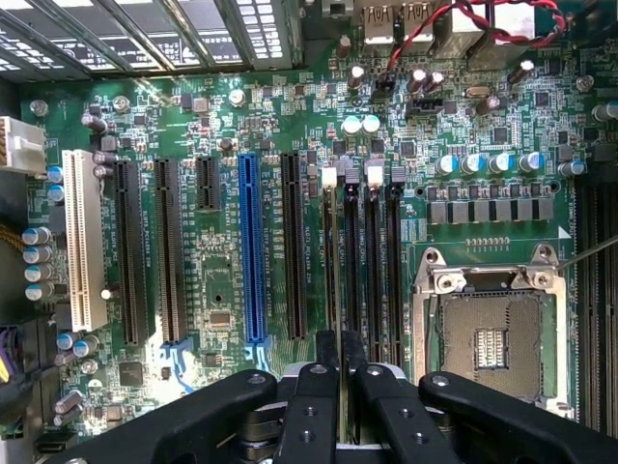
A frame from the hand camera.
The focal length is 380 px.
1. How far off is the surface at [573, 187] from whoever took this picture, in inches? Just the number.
7.4
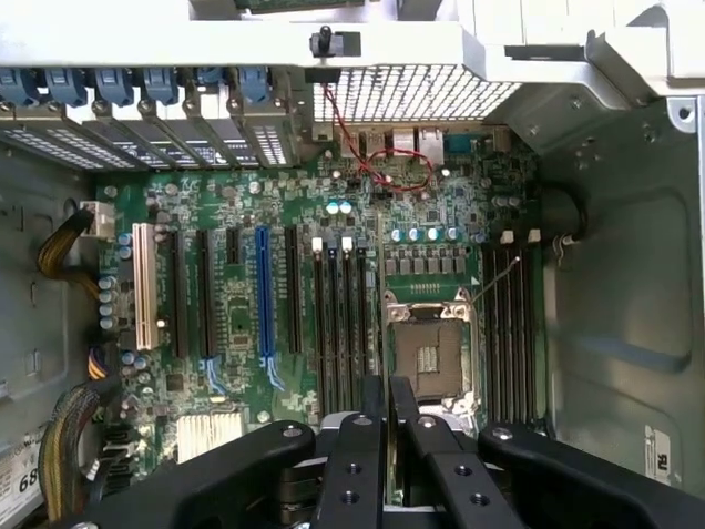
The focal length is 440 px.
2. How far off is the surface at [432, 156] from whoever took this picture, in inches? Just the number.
11.7
